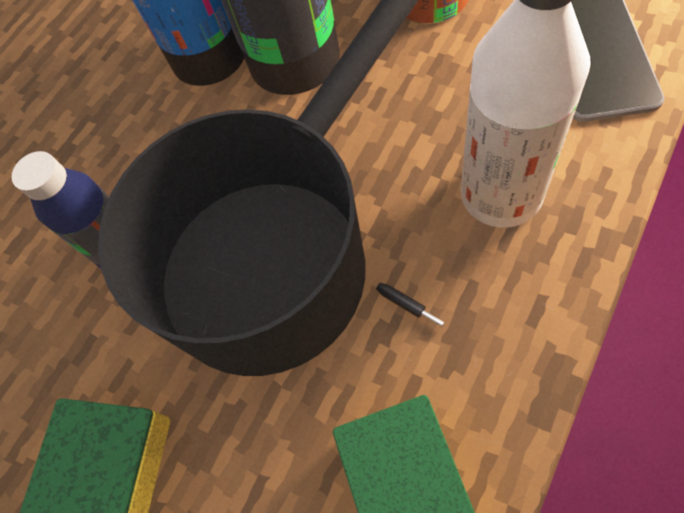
The depth of the bottle at x=63, y=201 is 39.3 cm.
From the camera's viewpoint, the closer of the pot at x=246, y=227 and pixel x=680, y=398 is the pot at x=246, y=227.
The actual distance between the bottle at x=63, y=201 and the plug at x=406, y=303 is close to 24.8 cm.
